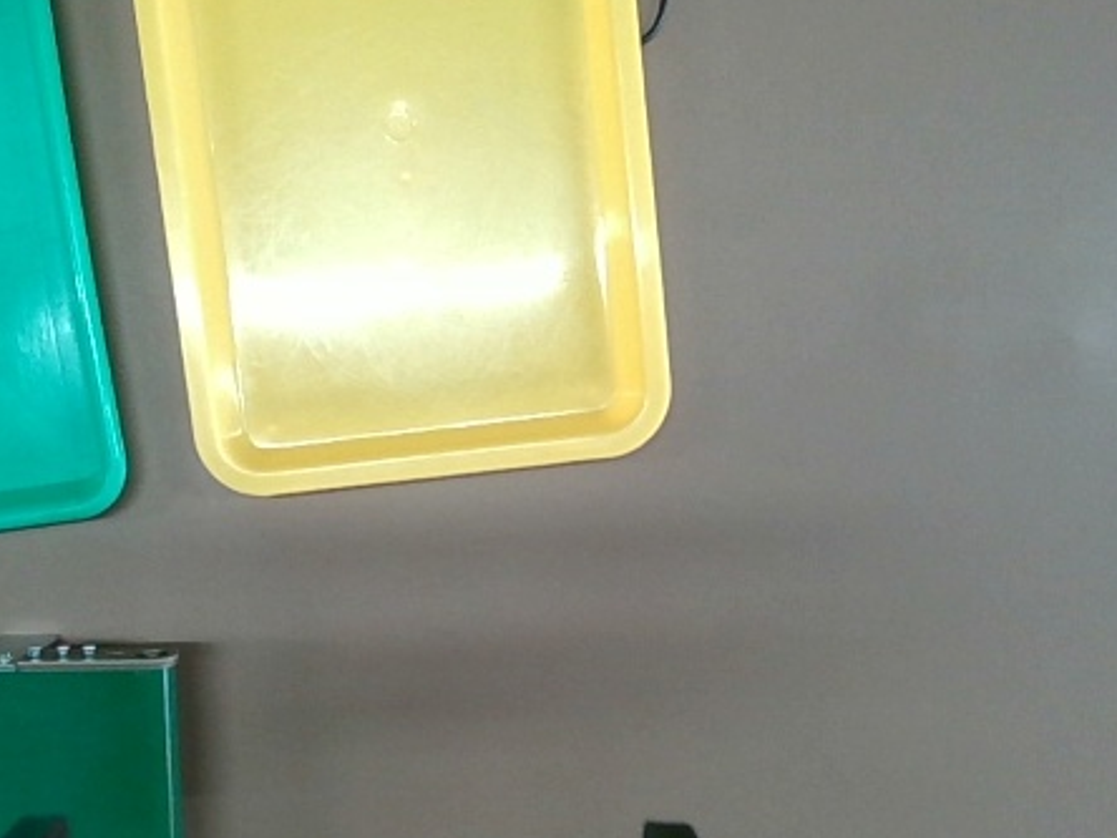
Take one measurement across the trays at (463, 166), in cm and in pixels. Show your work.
Actual size: about 26.4 cm
Endpoints: (162, 195), (651, 149)
Size in the image = sqrt((651 - 162)^2 + (195 - 149)^2) = 491 px
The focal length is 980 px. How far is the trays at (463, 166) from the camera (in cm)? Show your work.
Depth = focal length * actual size / size in the image = 980 * 26.4 / 491 = 52.7 cm
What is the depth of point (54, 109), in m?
0.523
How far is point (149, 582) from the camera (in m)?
0.570
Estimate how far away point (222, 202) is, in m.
0.546
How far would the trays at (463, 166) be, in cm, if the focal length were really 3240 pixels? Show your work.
Depth = focal length * actual size / size in the image = 3240 * 26.4 / 491 = 174.2 cm
